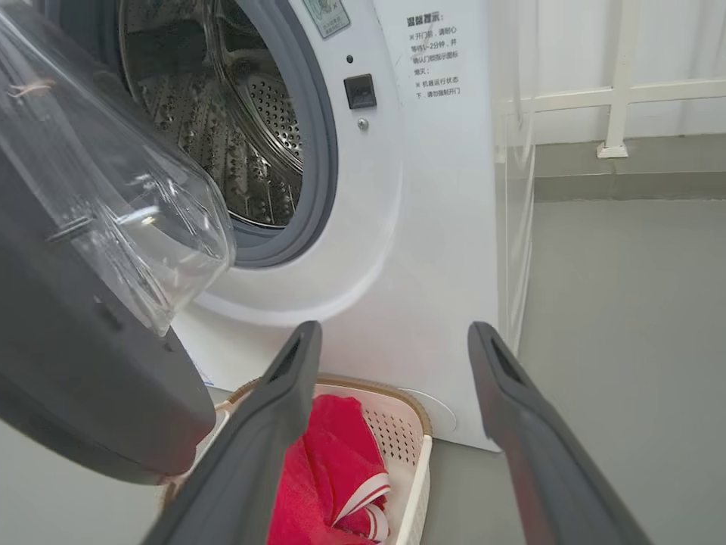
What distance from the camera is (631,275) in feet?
2.564

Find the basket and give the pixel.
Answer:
(414, 447)

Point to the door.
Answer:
[12, 303]

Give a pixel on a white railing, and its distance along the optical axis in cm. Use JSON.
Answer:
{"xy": [618, 82], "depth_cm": 99.5}

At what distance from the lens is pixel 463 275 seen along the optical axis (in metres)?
0.347

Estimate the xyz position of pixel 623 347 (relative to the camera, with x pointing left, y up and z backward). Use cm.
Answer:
(-46.8, -13.5, -62.9)

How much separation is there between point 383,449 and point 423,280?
0.296 m

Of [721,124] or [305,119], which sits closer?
[305,119]

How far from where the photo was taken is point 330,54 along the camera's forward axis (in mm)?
306

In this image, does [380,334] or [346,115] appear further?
[380,334]

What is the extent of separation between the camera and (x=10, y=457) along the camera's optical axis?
775 millimetres

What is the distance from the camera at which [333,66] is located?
31.0cm

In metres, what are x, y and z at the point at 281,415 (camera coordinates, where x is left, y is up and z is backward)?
(0.018, -0.032, -0.081)

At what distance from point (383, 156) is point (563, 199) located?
38.56 inches

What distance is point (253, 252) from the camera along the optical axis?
0.478 metres

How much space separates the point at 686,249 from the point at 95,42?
1144 millimetres

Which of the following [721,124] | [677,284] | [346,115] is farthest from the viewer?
[721,124]

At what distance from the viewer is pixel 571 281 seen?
2.670 ft

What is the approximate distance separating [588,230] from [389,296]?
0.818 metres

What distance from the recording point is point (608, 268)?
820mm
